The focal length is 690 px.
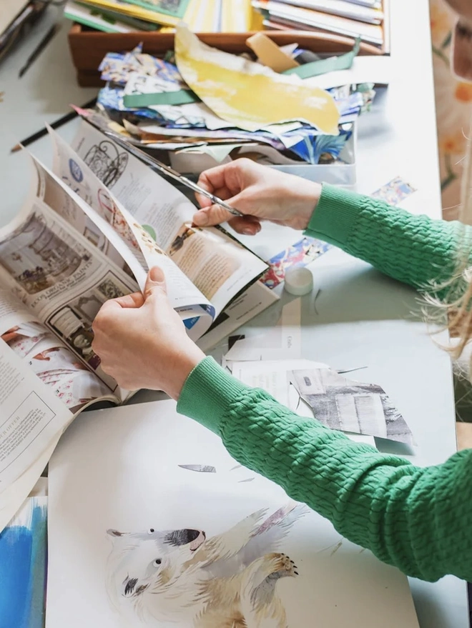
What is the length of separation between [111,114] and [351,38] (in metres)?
0.40

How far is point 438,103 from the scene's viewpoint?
149cm

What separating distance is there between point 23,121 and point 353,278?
610 millimetres

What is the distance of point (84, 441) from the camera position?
0.71m

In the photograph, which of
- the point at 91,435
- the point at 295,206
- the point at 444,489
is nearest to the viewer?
the point at 444,489

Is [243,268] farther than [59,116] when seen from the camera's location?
No

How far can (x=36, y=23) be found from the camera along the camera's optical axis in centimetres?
129

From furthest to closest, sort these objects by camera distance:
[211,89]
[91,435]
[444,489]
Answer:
[211,89] > [91,435] > [444,489]

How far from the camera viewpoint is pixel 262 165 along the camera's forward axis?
36.3 inches

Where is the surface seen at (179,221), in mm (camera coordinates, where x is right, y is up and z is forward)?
(-70, 116, 866)

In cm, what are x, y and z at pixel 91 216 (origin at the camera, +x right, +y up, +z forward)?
(-16, 11, 77)

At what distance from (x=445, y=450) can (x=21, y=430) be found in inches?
16.7

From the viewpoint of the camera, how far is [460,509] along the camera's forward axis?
1.74 feet

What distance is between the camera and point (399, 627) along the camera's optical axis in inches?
21.7

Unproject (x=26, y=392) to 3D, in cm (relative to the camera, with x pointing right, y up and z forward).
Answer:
(-22, -8, 72)

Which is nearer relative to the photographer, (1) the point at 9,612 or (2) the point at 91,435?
(1) the point at 9,612

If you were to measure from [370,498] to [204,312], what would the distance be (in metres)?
0.29

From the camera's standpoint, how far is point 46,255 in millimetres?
842

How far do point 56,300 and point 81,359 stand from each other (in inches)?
3.3

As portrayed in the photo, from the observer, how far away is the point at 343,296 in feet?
2.75

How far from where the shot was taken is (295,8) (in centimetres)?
111

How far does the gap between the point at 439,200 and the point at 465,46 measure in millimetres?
337

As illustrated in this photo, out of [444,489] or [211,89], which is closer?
[444,489]
